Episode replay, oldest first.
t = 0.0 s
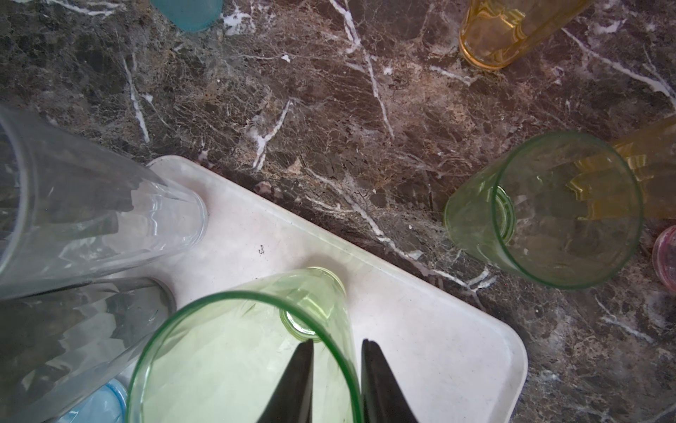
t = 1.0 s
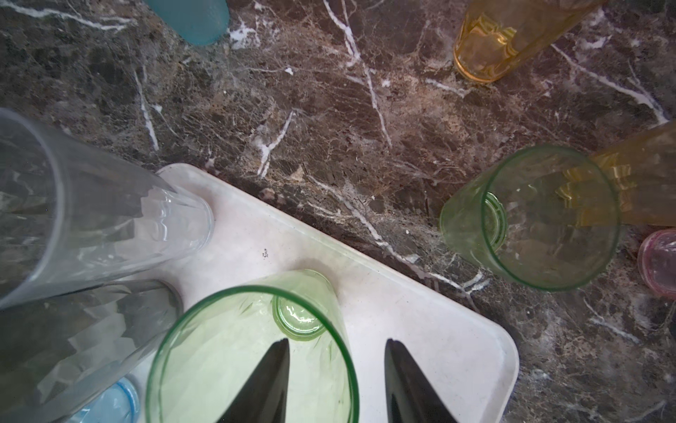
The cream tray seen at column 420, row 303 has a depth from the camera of 9.0 in.
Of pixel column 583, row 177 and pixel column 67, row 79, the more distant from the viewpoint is pixel column 67, row 79.
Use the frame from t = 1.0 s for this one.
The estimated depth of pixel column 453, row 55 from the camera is 9.6 in.
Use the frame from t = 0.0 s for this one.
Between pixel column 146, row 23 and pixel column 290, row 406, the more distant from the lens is pixel column 146, row 23.
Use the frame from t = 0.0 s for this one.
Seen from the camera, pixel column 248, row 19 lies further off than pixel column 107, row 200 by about 4.5 in.
